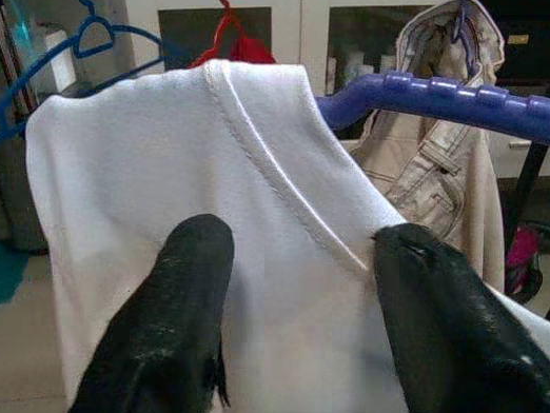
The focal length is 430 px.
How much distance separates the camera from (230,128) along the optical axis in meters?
0.106

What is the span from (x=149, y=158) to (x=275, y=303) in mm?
53

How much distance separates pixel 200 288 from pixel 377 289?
0.046 meters

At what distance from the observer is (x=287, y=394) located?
11.3 cm

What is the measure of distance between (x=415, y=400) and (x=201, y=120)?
3.08 inches

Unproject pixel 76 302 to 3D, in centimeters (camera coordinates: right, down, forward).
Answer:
(-6.5, 3.1, 13.8)

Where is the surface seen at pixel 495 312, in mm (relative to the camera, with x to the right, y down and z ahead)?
(34, 16, 66)

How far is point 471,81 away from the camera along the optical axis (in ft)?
1.591

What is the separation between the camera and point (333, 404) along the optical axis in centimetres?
11.0

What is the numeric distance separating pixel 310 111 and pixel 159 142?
0.043 m

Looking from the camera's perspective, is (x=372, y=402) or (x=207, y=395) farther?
(x=372, y=402)

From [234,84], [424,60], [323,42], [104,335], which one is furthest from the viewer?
[323,42]

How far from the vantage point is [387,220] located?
0.334 ft

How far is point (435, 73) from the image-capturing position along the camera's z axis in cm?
54.0

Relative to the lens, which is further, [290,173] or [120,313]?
[290,173]

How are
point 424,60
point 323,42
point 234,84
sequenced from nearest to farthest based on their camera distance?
point 234,84 < point 424,60 < point 323,42

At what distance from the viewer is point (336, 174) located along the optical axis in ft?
0.339

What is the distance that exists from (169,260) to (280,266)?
0.130 feet

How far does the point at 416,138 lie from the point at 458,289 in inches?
19.33

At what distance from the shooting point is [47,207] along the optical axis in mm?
134

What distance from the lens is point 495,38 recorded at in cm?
47.5

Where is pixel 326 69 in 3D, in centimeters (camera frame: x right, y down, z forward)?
(10.9, -29.3, 91.5)

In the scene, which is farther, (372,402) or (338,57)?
(338,57)
